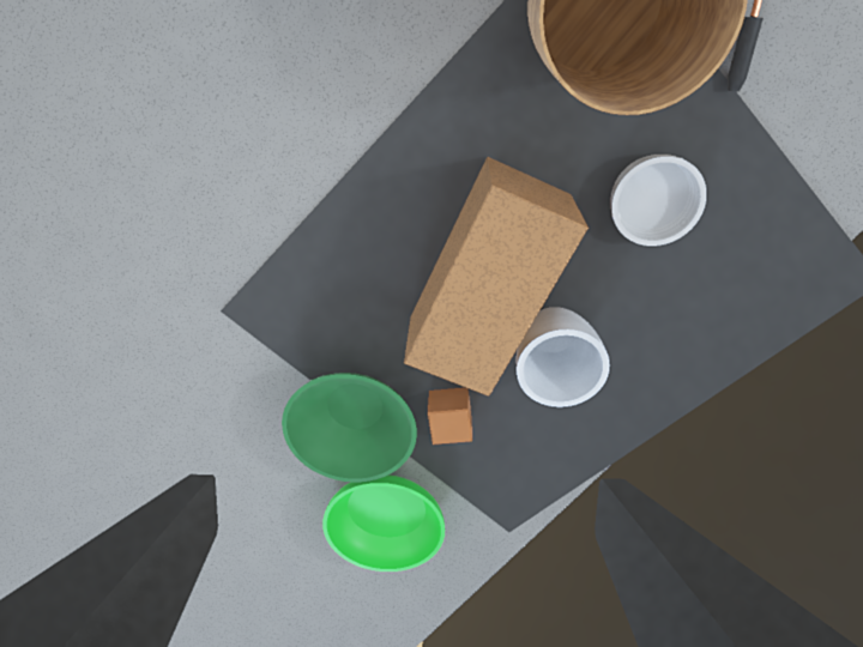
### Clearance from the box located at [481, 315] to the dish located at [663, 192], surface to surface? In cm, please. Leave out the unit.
2.3

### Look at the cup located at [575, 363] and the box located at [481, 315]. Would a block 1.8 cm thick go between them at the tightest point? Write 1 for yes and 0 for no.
0

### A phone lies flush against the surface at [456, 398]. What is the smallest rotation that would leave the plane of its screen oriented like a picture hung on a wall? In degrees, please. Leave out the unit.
0

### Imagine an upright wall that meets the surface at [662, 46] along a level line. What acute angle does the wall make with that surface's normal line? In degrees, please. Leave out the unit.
85

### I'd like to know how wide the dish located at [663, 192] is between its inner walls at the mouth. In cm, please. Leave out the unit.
4.9

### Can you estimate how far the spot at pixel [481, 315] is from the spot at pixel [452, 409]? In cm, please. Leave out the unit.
10.3

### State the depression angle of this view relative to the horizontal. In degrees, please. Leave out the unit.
61

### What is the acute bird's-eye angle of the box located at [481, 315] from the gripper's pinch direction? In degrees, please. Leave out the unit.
68

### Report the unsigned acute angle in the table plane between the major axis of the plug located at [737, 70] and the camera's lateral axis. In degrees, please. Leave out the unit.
87

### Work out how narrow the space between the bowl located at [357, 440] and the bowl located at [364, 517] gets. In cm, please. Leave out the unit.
0.9

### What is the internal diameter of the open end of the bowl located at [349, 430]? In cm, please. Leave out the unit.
9.1

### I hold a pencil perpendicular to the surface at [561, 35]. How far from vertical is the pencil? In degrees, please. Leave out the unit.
0

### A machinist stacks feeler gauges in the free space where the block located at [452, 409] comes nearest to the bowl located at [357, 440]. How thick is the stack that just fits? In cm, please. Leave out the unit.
1.0

